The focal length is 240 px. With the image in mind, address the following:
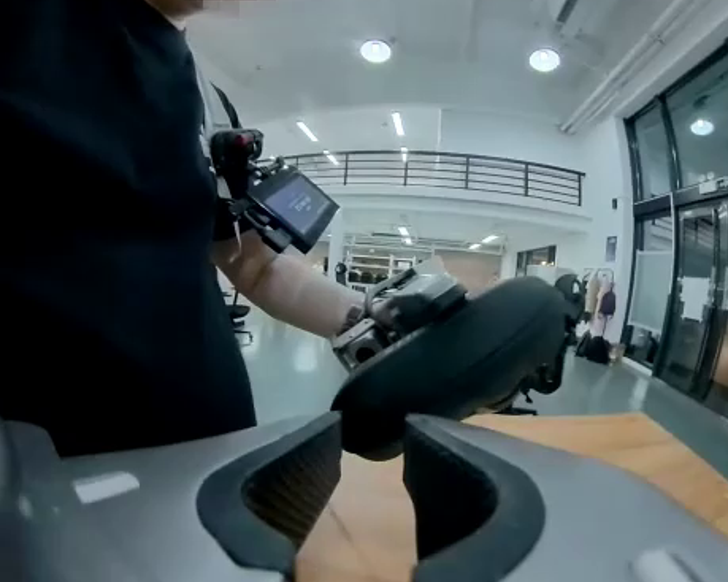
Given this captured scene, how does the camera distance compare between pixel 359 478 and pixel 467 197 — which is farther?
pixel 467 197

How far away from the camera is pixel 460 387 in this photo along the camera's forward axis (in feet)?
0.31

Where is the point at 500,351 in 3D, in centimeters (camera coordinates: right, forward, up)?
(6.1, 9.7, -2.7)

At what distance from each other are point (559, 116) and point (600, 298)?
10.798 feet

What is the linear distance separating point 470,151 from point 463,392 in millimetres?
4868

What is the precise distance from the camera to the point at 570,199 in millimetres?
3308

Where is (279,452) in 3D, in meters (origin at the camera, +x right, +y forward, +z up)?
(-0.028, 0.067, -0.052)

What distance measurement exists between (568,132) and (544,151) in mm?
681

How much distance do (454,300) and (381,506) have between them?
0.40 m

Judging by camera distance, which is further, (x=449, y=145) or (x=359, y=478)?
(x=449, y=145)

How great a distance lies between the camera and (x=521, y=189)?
11.834 ft

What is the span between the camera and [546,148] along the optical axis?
3318 mm

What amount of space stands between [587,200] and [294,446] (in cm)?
521.2

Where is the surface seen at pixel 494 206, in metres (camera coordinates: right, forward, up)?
(2.279, 3.807, 1.506)

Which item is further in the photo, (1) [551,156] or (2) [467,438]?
(1) [551,156]

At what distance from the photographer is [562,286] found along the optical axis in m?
1.25

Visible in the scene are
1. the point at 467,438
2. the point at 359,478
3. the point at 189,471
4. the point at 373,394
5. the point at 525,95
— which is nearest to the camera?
the point at 189,471

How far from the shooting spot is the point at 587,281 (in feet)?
9.64

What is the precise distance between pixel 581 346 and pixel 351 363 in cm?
420.7

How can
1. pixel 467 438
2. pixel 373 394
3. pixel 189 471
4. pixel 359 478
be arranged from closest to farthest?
pixel 189 471 → pixel 467 438 → pixel 373 394 → pixel 359 478

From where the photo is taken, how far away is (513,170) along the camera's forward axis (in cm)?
354.6

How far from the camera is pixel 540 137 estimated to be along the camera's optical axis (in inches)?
130.31

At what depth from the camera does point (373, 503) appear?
31.8 cm
